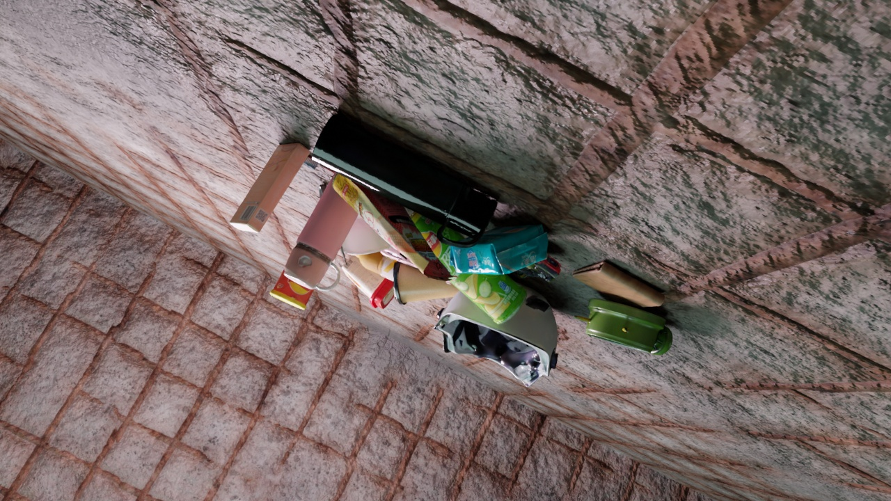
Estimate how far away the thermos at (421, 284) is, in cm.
124.5
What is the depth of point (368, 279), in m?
1.418
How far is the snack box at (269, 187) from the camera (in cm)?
102.8
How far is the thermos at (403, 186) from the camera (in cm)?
83.1
